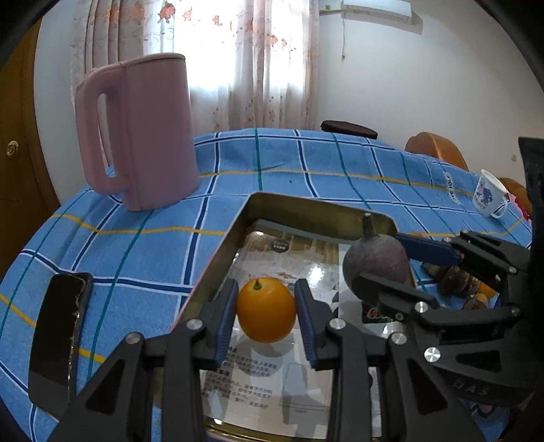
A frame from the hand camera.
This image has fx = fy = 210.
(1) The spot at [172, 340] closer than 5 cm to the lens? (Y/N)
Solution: N
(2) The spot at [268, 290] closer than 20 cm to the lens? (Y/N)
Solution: Y
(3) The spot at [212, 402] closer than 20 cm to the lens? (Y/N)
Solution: Y
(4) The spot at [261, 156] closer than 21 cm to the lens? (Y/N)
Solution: N
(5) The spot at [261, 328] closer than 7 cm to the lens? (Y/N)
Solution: N
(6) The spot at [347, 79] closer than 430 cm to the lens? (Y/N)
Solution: Y
